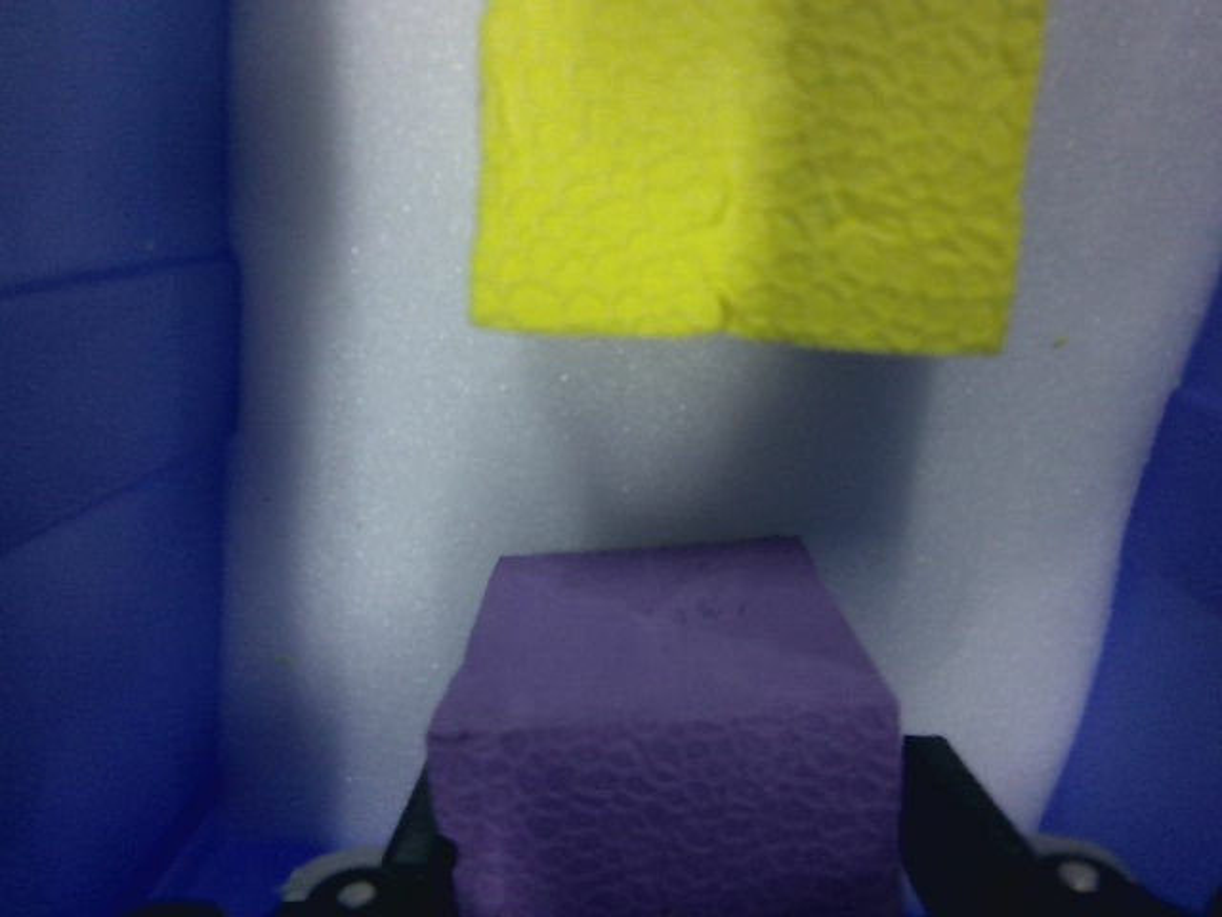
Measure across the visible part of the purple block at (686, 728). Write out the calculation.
Real size ≈ 6.0 cm
Edge pixels: (432, 728), (898, 728)
Apparent size = 898 - 432 = 466 px
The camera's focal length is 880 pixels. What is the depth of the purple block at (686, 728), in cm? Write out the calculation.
Distance = focal length × real size / apparent size = 880 × 6.0 / 466 = 11.3 cm
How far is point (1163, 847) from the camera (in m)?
0.152
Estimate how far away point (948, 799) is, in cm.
12.4
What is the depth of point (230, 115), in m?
0.151
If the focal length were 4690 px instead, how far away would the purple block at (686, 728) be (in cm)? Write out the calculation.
Distance = focal length × real size / apparent size = 4690 × 6.0 / 466 = 60.4 cm
